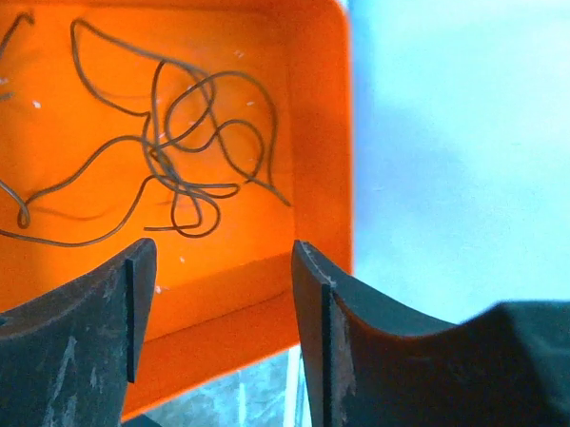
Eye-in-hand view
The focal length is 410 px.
Looking at the image, does the orange tray at (256, 28) sit to the right of the end effector? (Y/N) Y
How much farther forward along the approach axis is the orange tray at (256, 28) than the fingertips? The approach-axis offset between the TCP and the orange tray at (256, 28) is 15.0 centimetres.
